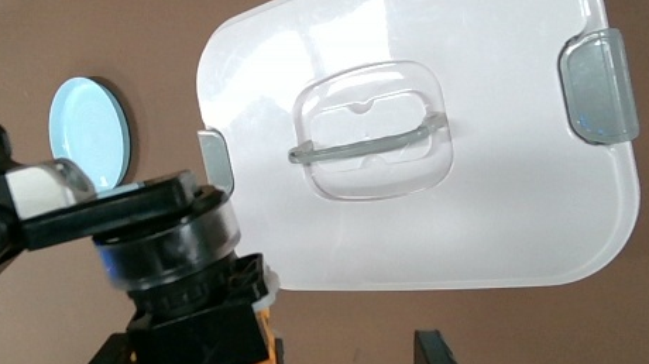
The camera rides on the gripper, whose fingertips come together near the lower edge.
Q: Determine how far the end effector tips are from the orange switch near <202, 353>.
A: approx. 4cm
